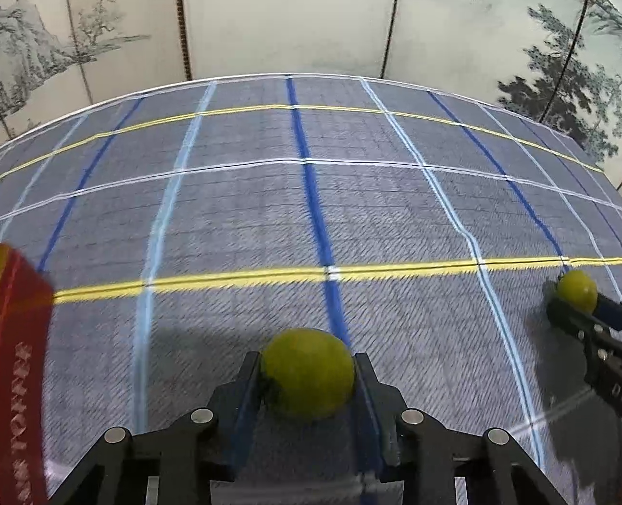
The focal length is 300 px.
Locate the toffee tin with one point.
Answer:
[10, 341]

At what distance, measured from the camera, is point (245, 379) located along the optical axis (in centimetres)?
8.5

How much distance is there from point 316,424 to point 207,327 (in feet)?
0.233

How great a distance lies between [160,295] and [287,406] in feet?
0.323

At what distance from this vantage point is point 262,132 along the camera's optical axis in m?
0.256

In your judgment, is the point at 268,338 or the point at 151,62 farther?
the point at 151,62

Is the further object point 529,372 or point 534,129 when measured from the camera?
point 534,129

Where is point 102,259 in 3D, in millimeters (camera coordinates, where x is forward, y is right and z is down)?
(159, -137, 1)

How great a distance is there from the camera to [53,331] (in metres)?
0.125

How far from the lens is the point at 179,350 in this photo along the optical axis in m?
0.130

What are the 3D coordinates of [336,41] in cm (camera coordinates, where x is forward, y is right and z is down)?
(59.2, 6.4, -52.5)

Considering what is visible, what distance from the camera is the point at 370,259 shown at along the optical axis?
17.2 cm

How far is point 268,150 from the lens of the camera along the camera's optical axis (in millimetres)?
236

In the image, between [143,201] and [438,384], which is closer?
[438,384]

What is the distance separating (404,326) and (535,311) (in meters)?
0.107

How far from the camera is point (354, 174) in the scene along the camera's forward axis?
0.731 feet

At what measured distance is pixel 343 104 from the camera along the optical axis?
310 mm

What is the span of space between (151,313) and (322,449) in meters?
0.111
